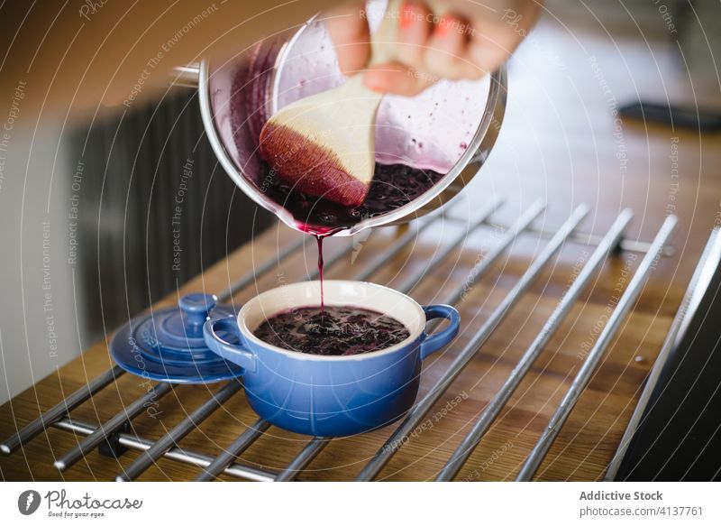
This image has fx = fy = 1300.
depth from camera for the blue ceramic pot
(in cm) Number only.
67.8
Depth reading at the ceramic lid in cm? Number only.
74.9
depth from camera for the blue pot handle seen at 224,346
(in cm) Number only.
70.5
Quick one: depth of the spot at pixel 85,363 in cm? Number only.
78.8
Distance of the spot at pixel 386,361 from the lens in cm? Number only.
68.2
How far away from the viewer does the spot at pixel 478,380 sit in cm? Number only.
77.3
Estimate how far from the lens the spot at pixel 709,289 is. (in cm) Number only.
79.5
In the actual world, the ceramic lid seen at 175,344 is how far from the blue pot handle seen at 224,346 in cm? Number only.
5.5
